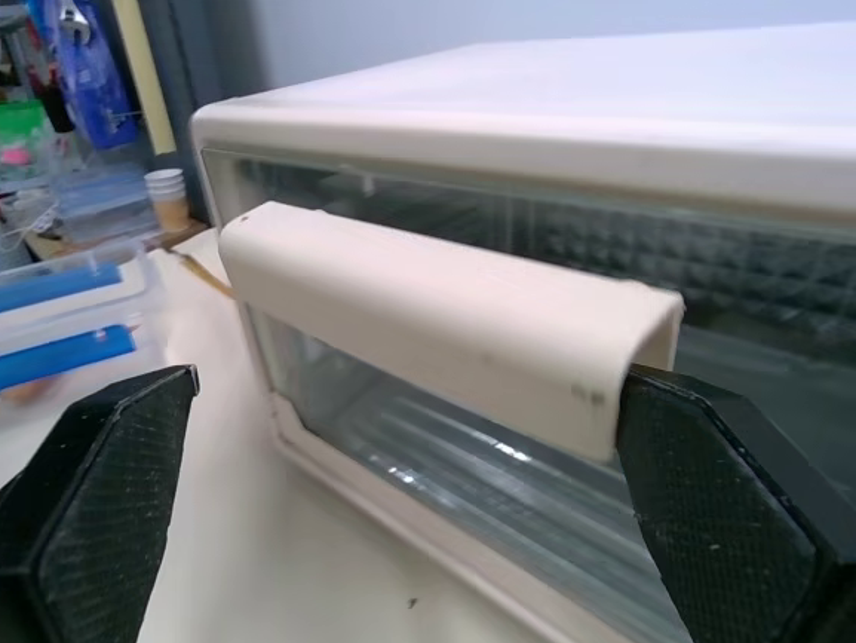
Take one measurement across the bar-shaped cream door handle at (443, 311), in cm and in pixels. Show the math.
Real size ~ 3.3 cm
Edge pixels: (421, 388), (462, 246)
Size in the image = sqrt((462 - 421)**2 + (388 - 246)**2) = 148 px
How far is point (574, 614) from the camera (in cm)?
19.5
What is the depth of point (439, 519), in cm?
23.3
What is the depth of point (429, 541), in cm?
23.9
